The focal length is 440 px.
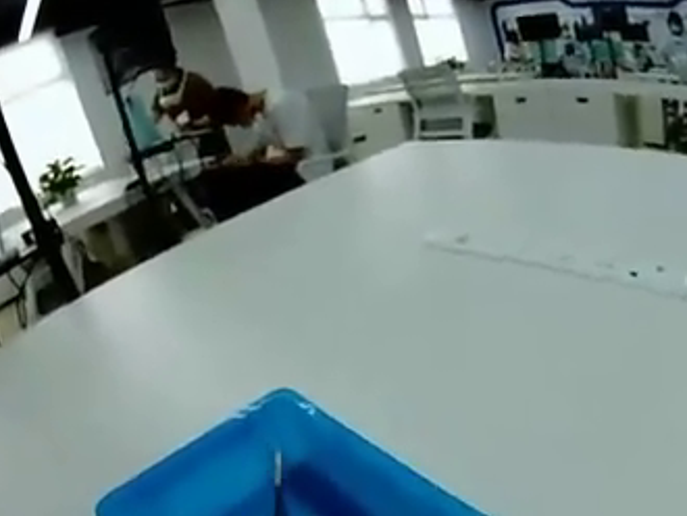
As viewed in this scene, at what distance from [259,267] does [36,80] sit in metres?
4.32

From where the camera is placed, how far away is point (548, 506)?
7.01 inches

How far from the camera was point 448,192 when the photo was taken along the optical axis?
0.67m

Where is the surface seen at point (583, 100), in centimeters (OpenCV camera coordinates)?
(131.6, -87.0, 202.8)

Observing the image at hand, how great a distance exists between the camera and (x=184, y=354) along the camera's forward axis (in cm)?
38.8

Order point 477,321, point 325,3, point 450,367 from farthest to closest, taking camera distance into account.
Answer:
1. point 325,3
2. point 477,321
3. point 450,367

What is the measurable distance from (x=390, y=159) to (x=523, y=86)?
5.689ft

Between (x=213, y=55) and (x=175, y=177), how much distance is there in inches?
118.81

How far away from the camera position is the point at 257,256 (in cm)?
59.2

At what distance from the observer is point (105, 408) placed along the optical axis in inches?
12.88

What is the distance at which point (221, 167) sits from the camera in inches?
89.21

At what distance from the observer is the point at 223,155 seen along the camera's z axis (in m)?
2.41

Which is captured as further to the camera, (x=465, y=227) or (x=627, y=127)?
(x=627, y=127)

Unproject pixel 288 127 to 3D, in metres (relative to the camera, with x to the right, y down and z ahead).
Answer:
(-0.253, -0.639, 2.082)

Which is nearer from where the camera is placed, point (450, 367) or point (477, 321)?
point (450, 367)

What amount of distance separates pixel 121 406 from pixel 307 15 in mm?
4139

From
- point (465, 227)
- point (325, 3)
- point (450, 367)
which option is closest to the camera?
point (450, 367)

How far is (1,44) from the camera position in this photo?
295.7cm

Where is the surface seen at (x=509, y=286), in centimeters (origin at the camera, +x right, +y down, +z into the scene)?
(15.0, 2.2, 38.0)

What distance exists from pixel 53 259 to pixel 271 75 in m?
3.31

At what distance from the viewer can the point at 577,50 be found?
4.00m

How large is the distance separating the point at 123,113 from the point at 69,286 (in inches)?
46.71
